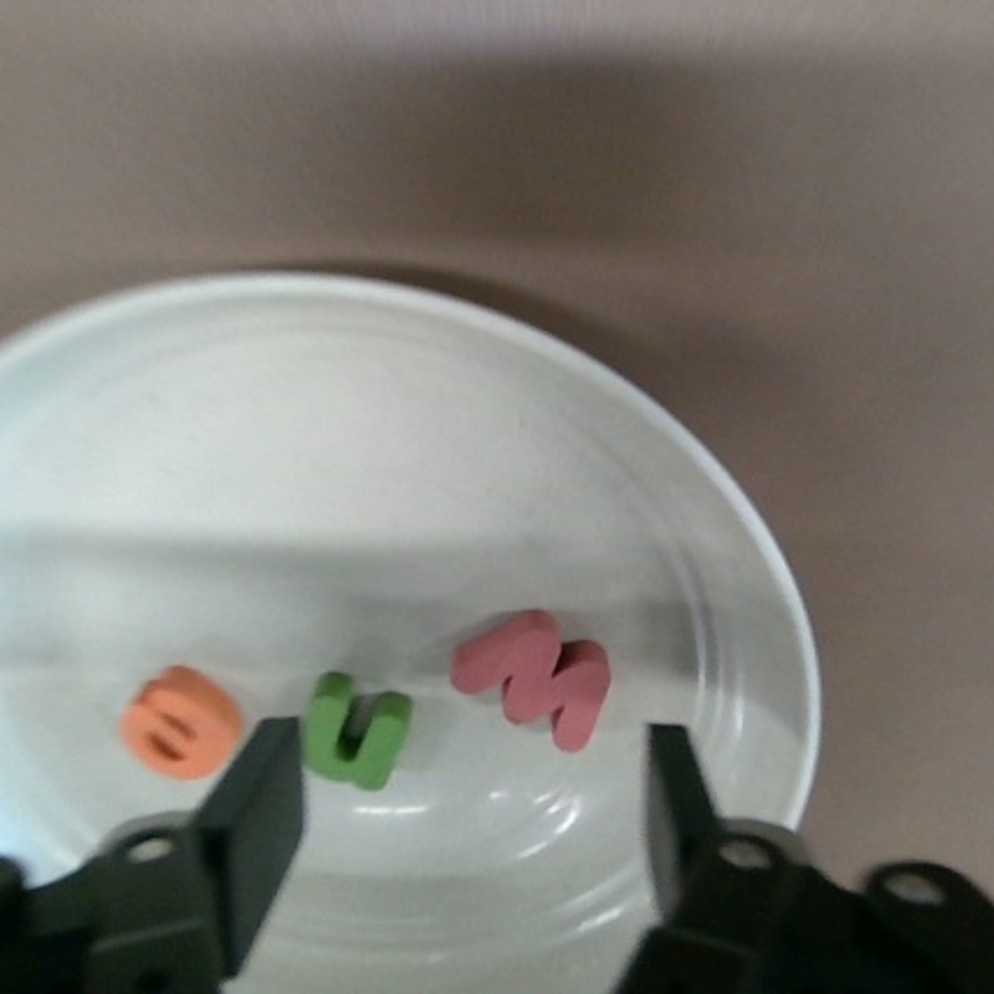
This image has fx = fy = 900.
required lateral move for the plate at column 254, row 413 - left
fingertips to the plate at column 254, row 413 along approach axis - 1.7 cm
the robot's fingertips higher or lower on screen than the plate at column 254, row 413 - lower
